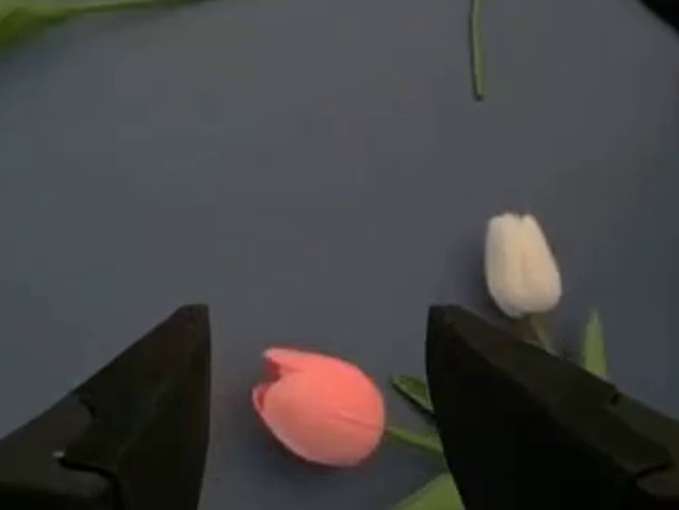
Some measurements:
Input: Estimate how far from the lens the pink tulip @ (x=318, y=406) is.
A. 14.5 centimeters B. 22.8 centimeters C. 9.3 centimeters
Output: B
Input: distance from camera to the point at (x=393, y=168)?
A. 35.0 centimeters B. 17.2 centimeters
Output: A
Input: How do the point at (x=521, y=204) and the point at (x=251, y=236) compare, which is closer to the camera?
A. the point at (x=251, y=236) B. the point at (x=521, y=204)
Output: A
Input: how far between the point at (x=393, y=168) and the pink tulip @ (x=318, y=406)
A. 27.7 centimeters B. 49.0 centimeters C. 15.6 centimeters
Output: C
